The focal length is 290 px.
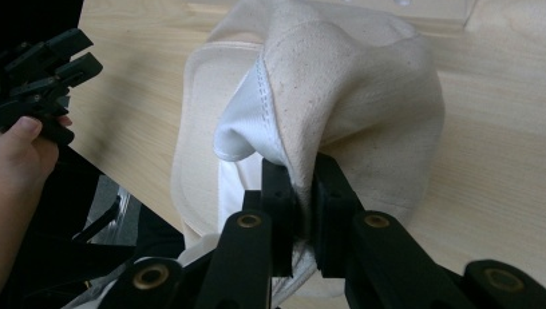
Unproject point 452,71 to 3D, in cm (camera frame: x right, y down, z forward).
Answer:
(12.0, -5.5, 19.3)

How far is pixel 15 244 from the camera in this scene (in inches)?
14.92

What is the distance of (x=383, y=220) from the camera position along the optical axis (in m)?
0.072

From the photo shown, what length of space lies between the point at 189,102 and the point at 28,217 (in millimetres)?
293

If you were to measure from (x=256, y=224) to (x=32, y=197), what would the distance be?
428mm

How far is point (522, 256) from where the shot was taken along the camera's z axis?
0.549ft

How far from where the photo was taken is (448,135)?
7.55 inches

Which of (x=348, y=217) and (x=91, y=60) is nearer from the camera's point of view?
(x=348, y=217)

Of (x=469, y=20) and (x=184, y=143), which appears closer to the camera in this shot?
(x=469, y=20)

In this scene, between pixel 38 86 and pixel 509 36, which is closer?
pixel 509 36

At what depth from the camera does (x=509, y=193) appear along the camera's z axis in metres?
0.173

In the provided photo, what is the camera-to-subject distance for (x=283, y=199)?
0.258 ft

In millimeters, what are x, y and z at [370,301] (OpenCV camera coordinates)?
(22, 33, 65)

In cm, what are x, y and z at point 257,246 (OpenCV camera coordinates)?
(-0.3, 2.0, 6.2)

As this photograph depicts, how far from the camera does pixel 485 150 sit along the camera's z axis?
18.1 cm

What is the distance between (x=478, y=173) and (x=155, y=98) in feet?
1.118

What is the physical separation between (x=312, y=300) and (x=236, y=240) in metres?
0.198

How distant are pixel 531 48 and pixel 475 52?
0.027m

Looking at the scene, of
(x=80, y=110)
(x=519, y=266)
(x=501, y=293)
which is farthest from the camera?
(x=80, y=110)

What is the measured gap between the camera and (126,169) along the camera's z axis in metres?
0.386

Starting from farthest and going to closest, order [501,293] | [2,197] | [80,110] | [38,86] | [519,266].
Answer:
1. [80,110]
2. [2,197]
3. [38,86]
4. [519,266]
5. [501,293]

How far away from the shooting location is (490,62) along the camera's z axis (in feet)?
0.599

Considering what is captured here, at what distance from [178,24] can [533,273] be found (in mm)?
392
